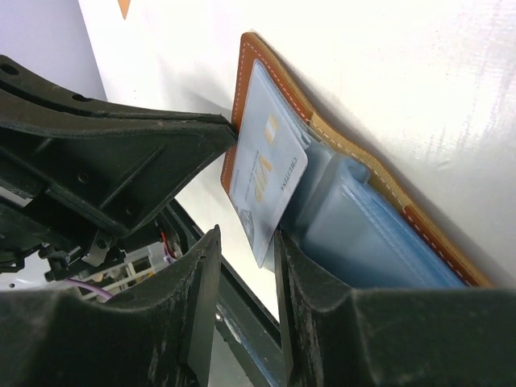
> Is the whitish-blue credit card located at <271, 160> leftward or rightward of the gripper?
Right.
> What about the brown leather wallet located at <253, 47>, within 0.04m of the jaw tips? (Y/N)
N.
